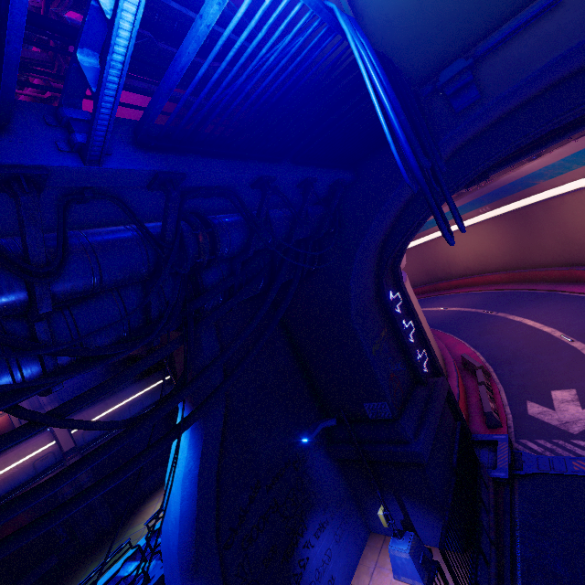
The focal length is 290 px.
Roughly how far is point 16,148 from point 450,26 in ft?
24.8

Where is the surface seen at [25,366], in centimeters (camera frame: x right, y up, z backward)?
(-352, -98, -385)

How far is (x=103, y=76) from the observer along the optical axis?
2352 mm

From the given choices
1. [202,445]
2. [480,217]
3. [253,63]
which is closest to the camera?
[253,63]

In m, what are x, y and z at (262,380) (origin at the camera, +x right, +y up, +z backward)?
(-1.02, -3.03, -10.04)

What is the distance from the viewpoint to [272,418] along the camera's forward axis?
388 inches

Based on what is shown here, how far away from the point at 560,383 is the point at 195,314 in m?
18.5

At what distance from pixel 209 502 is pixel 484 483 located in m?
9.80

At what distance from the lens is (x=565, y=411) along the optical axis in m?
13.2

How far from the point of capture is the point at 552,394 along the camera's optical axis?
1449 cm

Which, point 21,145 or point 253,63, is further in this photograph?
point 253,63

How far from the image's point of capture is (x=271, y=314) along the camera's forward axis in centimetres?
1130

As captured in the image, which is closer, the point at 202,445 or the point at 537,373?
the point at 202,445

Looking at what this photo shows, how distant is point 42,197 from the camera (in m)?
3.22

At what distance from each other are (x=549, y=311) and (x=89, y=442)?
30.8 metres

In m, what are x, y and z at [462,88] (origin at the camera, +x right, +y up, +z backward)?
(3.55, 4.28, -6.13)

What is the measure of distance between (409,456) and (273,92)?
1207cm

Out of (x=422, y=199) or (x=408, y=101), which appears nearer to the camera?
(x=408, y=101)

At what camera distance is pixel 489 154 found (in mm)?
8516

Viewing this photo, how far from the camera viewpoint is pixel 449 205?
438cm

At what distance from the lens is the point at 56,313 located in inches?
161

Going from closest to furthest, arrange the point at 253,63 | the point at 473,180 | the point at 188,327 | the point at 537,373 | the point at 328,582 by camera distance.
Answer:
the point at 253,63 → the point at 188,327 → the point at 328,582 → the point at 473,180 → the point at 537,373

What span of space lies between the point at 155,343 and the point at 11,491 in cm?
1040
